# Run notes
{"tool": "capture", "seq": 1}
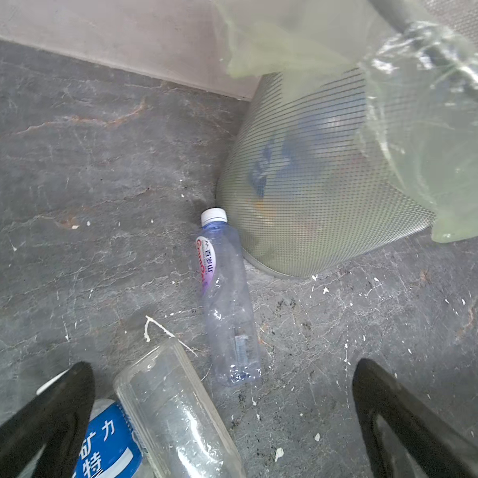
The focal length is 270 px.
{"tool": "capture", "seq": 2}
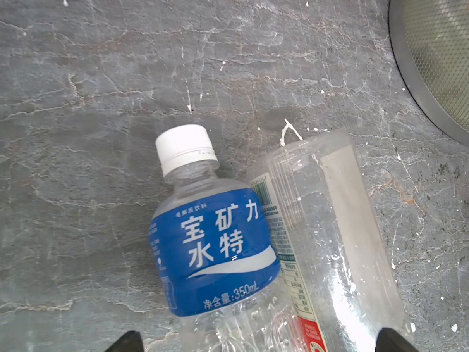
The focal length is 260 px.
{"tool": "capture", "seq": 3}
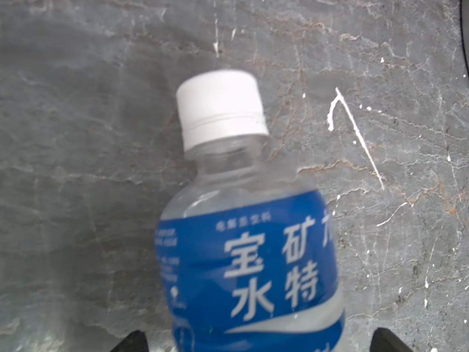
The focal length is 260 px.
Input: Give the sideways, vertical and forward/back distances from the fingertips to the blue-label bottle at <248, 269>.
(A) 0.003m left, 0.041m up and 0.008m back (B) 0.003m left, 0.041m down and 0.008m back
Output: A
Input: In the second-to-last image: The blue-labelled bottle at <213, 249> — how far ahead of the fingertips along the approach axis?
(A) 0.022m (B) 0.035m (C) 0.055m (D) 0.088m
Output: B
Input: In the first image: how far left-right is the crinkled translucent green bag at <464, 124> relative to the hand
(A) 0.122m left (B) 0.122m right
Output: B
